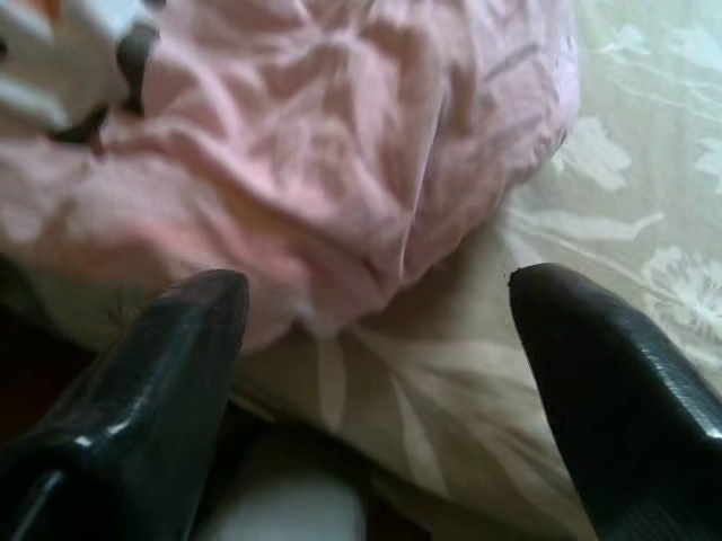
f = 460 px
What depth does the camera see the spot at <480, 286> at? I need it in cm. I'd estimate 19.4 cm.
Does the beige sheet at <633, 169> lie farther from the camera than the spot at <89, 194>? Yes
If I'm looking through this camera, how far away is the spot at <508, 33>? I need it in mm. 139 mm from the camera.
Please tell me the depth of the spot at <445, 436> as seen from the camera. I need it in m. About 0.188 m.
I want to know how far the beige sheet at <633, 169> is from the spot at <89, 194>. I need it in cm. Approximately 24.2 cm.
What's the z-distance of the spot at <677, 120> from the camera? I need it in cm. Depth: 24.3 cm.
